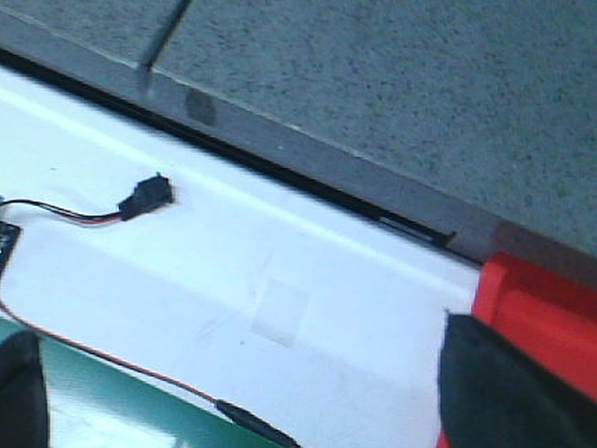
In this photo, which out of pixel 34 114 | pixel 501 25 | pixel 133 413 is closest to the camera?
pixel 133 413

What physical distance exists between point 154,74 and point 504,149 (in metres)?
0.222

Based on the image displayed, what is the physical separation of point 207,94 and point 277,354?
17.6 cm

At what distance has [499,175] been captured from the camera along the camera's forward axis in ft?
1.386

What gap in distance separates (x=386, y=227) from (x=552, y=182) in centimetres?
12.1

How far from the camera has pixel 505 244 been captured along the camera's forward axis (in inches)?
17.14

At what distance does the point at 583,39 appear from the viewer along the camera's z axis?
471mm

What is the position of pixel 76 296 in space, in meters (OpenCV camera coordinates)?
(-0.149, 0.049, 0.454)

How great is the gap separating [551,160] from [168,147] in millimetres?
263

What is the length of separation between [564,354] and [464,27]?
0.229 metres

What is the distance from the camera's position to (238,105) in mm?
420

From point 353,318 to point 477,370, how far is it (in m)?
0.377

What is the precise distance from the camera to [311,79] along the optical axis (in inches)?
17.06

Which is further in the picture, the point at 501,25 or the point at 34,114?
the point at 34,114

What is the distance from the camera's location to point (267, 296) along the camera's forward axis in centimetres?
47.4

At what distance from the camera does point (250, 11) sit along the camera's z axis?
447 millimetres

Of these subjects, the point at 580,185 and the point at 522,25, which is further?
the point at 522,25

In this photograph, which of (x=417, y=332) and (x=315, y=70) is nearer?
(x=315, y=70)

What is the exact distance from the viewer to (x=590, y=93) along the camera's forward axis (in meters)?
0.455

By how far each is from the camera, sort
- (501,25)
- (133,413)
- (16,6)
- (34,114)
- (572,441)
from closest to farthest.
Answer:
1. (572,441)
2. (133,413)
3. (16,6)
4. (501,25)
5. (34,114)

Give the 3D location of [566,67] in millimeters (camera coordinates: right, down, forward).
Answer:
(174, -102, 460)

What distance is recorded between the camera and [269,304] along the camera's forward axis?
47.2cm

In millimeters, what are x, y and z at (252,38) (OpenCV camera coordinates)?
(-30, -121, 440)
